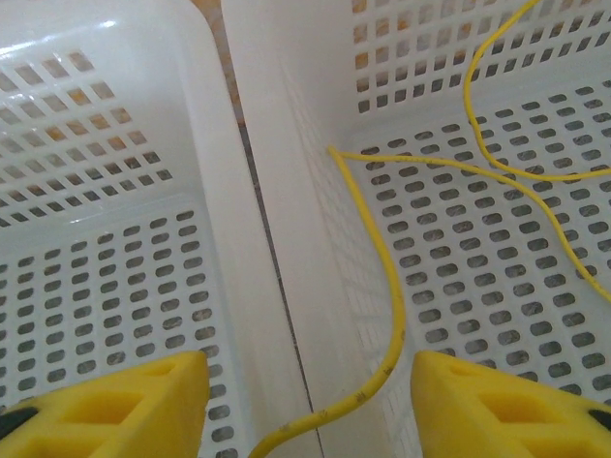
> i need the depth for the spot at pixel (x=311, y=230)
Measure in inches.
~3.9 inches
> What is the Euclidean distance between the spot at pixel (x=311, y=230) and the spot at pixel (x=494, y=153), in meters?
~0.152 meters
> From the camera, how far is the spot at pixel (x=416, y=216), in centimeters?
~19.8 centimeters
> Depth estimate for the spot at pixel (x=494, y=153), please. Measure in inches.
~8.0 inches
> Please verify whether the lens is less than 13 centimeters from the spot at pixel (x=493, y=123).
No
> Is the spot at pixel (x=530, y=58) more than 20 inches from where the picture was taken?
No
